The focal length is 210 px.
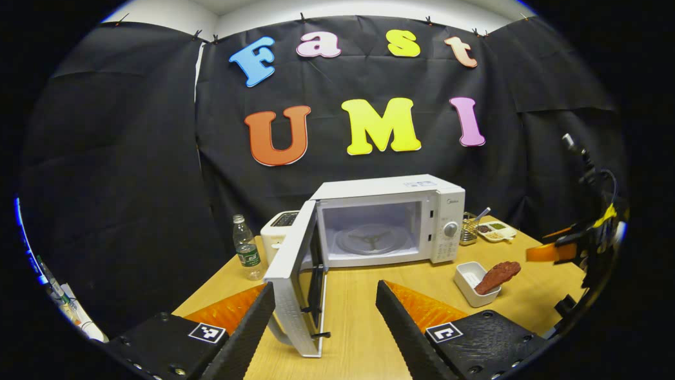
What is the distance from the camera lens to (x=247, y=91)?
809 millimetres

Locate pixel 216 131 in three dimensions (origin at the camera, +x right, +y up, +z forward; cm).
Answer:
(-55.7, 30.9, 80.1)

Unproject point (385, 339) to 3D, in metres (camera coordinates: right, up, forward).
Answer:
(0.089, -0.304, 0.271)

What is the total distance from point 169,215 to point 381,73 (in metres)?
1.194

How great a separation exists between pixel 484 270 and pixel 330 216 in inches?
17.28

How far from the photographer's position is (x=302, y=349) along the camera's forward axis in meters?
0.206

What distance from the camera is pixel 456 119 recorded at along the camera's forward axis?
824mm

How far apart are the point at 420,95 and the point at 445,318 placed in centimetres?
102.7

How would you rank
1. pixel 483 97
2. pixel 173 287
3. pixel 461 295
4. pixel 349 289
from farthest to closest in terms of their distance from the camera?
pixel 483 97
pixel 173 287
pixel 349 289
pixel 461 295

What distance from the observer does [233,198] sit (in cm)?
87.3

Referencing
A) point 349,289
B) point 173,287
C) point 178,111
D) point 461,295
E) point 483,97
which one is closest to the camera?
point 461,295

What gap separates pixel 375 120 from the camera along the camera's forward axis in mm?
867

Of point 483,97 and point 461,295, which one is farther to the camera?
point 483,97

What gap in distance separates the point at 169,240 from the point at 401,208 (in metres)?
0.924

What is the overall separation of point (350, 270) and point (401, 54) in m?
1.117

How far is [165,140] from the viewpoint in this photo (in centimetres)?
62.1

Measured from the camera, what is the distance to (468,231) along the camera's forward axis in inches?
21.89

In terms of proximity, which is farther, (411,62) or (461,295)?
(411,62)

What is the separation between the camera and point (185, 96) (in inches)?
26.84

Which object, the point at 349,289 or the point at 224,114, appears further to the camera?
the point at 224,114

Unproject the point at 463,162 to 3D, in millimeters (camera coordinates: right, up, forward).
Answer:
(609, 151, 853)

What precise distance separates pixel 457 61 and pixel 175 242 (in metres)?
1.694

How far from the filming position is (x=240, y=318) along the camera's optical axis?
0.081 m
